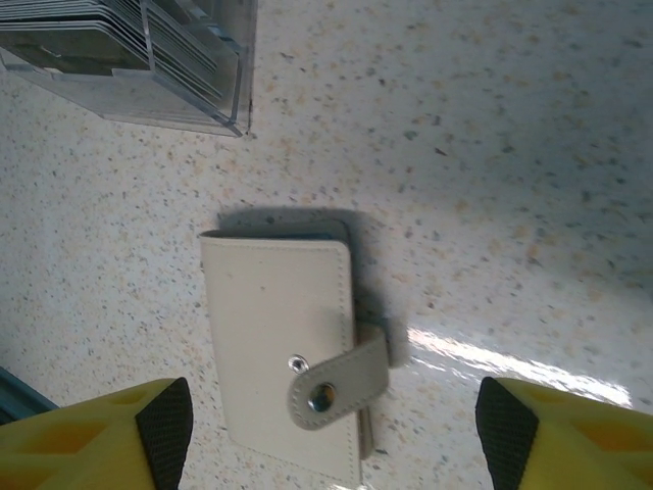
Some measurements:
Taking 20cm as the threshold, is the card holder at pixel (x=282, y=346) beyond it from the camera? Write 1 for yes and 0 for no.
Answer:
0
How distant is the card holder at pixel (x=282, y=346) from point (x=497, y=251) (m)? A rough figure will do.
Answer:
About 0.09m.
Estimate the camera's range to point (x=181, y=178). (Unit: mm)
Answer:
About 199mm.
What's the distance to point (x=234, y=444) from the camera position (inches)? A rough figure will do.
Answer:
About 9in.
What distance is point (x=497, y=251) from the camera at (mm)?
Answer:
About 131mm.
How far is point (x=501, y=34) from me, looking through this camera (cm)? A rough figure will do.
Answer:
About 12cm.
